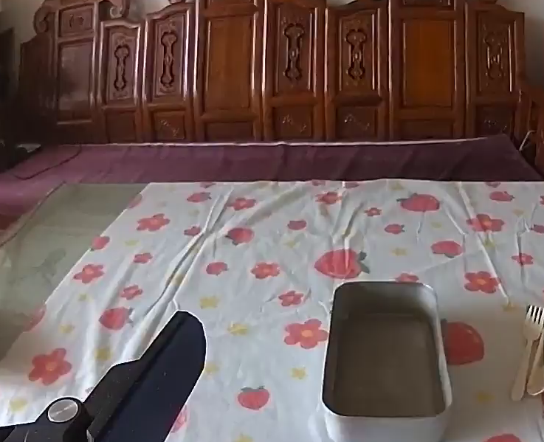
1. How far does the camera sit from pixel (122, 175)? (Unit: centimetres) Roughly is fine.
The depth is 139 centimetres.
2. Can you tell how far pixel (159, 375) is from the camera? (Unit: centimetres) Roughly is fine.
10 centimetres from the camera.
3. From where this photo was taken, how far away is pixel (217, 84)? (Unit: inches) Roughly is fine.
The depth is 63 inches.
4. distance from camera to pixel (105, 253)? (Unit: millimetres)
I'd say 778 millimetres.
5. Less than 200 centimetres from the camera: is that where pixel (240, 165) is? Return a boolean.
true
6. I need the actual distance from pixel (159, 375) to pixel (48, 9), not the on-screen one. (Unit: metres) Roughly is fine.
2.08 metres
